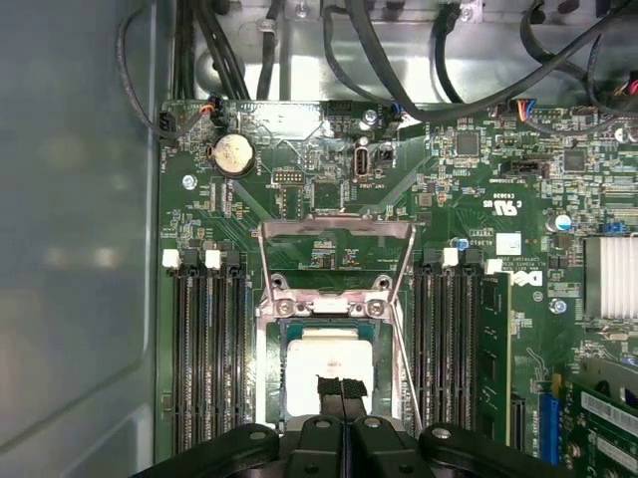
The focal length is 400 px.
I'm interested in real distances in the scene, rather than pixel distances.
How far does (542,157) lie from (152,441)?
256 mm

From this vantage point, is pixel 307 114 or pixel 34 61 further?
pixel 307 114

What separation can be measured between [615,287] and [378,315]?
123 mm

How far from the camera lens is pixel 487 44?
0.23 metres

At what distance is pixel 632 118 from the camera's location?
0.673 ft

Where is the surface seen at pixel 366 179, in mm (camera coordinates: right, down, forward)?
(26, -34, 209)

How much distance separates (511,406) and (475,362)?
28 mm

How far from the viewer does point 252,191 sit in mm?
209

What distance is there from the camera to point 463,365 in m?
0.20

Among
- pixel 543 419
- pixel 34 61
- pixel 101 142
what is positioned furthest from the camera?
pixel 543 419

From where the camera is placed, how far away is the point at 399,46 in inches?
8.86

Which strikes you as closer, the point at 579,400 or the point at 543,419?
the point at 579,400

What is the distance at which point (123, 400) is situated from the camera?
17.7 centimetres

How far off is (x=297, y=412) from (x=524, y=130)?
0.19 metres

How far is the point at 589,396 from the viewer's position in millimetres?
175

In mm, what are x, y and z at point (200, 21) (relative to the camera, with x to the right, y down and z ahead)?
(-65, -125, 219)

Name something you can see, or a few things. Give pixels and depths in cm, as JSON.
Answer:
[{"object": "cpu", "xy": [324, 363], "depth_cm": 19.6}]

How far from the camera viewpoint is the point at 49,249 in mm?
125
